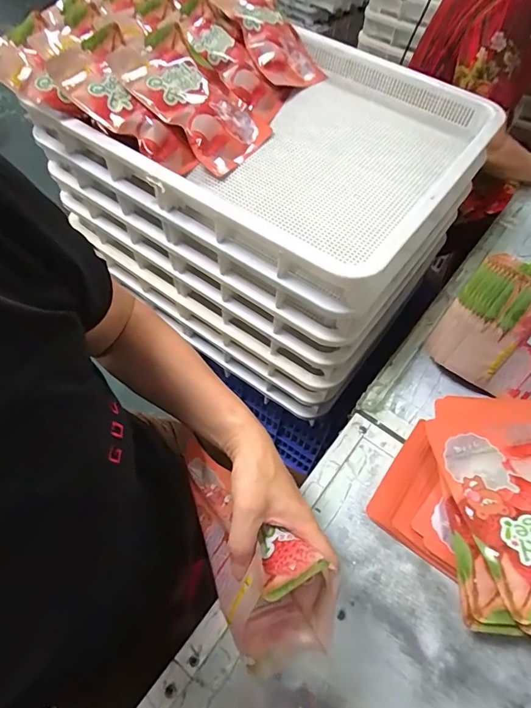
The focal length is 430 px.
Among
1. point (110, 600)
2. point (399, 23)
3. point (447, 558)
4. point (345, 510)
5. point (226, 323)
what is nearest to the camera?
point (110, 600)

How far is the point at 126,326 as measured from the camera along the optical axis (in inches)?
17.90

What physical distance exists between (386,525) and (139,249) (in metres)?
0.575

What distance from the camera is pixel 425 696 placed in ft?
1.411

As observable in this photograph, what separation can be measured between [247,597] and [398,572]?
24.6 cm

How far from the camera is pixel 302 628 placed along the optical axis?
35.0cm

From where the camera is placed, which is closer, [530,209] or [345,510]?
[345,510]

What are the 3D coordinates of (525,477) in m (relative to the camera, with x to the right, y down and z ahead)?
(0.311, 0.148, 0.513)

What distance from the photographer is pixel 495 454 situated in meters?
0.535

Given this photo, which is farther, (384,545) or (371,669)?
(384,545)

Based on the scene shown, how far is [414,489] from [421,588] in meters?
0.107

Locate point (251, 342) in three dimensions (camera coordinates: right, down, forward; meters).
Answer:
(-0.024, -0.020, 0.726)

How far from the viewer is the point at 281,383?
762 mm

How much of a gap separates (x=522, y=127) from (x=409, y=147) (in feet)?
2.225

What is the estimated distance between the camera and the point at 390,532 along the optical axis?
0.511 meters

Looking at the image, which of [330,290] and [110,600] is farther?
[330,290]

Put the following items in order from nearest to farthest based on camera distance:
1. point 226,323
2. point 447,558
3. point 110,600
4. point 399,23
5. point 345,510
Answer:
point 110,600 < point 447,558 < point 345,510 < point 226,323 < point 399,23

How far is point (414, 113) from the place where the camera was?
2.447ft

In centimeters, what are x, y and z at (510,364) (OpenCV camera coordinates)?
(34.6, 1.4, 60.5)

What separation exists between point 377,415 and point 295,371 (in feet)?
0.516

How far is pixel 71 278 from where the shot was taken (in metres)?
0.296

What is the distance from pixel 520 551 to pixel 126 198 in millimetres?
688

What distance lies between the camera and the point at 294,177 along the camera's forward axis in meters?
0.660
